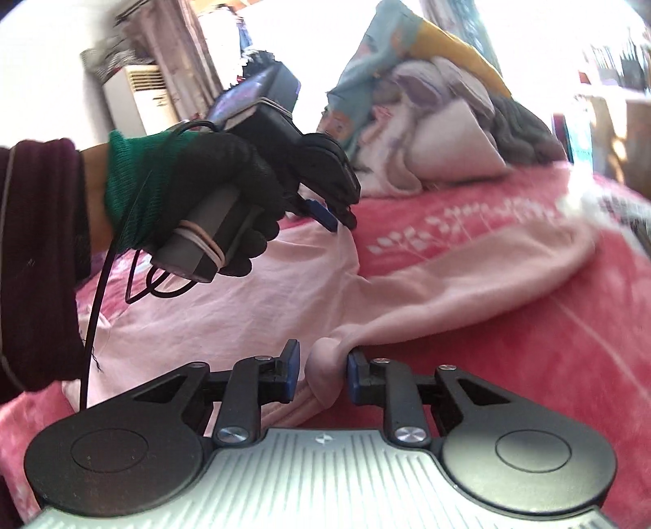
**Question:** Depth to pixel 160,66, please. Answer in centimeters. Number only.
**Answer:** 170.4

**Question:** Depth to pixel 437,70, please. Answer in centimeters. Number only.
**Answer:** 37.3

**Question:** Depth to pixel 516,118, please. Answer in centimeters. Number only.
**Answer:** 42.2

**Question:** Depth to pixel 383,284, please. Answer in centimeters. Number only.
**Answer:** 22.8

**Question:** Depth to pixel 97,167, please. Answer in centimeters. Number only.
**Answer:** 12.3

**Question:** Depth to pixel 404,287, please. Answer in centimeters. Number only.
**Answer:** 21.9

